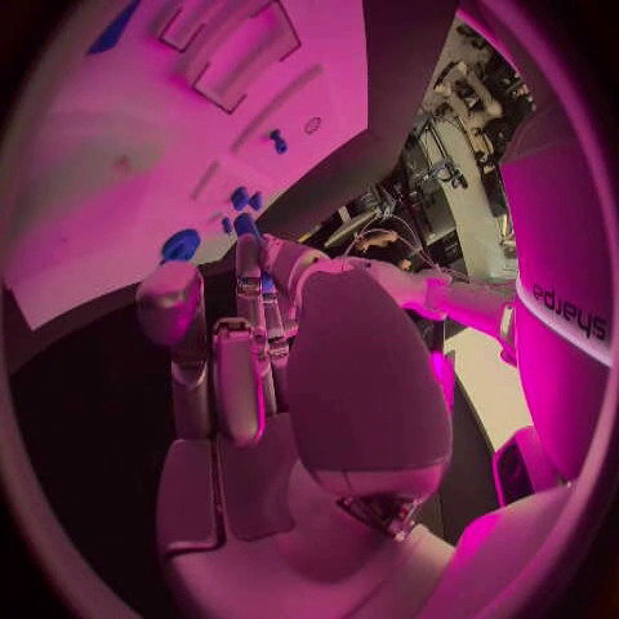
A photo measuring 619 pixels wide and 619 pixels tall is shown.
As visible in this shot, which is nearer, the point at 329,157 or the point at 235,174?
the point at 235,174

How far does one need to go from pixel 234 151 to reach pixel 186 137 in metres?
0.057

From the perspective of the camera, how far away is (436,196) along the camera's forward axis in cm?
110.0

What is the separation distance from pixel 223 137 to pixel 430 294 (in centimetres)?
51.8

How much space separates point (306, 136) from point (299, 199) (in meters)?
0.194

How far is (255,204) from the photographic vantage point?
0.236 meters

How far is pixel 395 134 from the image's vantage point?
279 mm

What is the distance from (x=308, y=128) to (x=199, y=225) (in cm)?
18.3

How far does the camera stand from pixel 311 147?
0.208m

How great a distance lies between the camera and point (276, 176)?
0.231 metres

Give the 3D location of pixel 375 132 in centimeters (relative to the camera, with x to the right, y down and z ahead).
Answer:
(13.1, -26.4, 24.3)

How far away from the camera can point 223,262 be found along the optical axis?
0.443m

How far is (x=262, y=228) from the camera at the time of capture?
40.5 cm

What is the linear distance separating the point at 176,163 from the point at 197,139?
0.026m

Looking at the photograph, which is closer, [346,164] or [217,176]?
[217,176]

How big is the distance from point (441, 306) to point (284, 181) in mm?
461

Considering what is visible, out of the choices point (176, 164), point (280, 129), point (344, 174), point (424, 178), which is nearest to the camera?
point (176, 164)

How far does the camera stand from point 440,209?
109.8 cm

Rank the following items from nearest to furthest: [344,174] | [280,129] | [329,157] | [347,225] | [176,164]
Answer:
[176,164], [280,129], [329,157], [344,174], [347,225]

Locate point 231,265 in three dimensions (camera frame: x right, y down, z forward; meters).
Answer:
(-0.232, -0.111, 0.507)

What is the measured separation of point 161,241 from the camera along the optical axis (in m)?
0.179

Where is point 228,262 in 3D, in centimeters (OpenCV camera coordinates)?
(-22.6, -11.1, 47.5)

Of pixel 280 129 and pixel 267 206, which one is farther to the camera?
pixel 267 206
